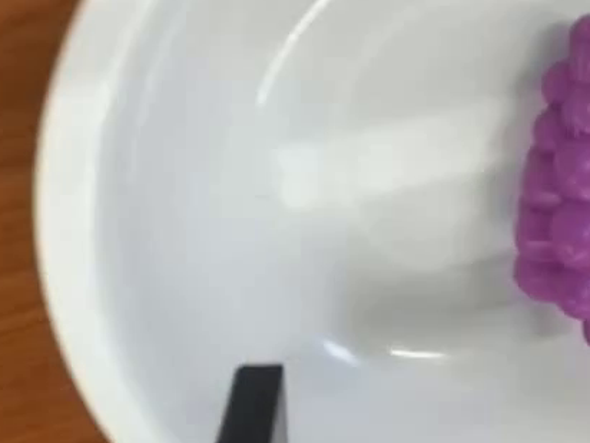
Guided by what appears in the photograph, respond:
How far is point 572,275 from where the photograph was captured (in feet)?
0.852

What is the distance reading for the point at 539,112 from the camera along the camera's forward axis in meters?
0.265

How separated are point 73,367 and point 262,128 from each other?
0.247 ft

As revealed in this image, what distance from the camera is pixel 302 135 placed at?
0.877 ft

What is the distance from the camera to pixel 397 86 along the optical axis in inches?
10.35

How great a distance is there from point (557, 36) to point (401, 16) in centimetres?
3.9

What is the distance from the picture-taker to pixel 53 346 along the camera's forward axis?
0.975ft

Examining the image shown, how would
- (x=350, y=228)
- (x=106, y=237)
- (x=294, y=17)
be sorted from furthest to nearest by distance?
(x=350, y=228) → (x=294, y=17) → (x=106, y=237)

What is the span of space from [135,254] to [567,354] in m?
0.122

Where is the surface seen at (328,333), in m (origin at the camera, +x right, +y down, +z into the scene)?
(0.009, 0.030, 0.283)

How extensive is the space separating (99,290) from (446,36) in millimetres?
103

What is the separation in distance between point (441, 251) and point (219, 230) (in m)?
0.061

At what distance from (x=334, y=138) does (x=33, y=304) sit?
9.4cm

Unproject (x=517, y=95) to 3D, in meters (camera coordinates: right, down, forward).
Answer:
(0.056, -0.032, 0.263)

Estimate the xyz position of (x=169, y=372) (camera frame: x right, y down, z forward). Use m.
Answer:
(-0.029, 0.035, 0.245)

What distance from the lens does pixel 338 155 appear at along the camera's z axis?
27.0 centimetres

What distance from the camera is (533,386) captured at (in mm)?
282

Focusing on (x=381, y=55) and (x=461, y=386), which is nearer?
(x=381, y=55)

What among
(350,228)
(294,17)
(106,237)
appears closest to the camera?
(106,237)

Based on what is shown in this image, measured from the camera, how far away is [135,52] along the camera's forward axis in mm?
214

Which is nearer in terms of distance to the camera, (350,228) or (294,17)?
(294,17)

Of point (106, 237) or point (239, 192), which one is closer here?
point (106, 237)

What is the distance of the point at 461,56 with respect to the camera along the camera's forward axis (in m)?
0.260
